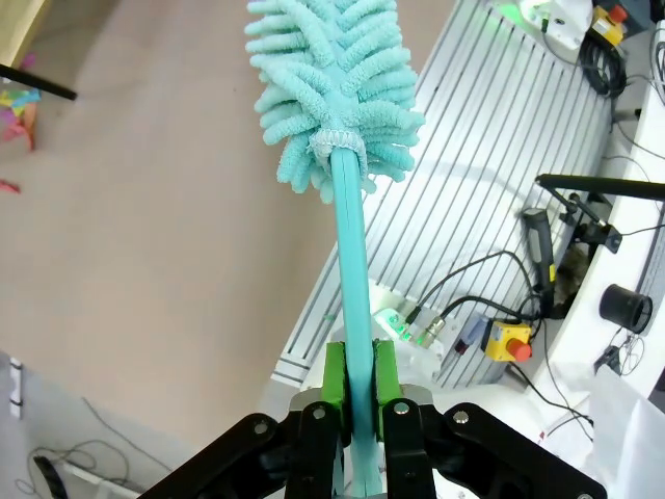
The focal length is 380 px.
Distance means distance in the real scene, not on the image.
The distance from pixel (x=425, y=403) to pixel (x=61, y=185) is 495mm.
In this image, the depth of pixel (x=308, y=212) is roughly 467mm.
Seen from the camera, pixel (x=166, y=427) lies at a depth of 493mm.
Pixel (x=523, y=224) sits 699mm from the camera.
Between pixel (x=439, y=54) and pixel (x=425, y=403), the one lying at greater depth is pixel (x=439, y=54).
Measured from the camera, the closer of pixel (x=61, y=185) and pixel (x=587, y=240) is pixel (x=61, y=185).
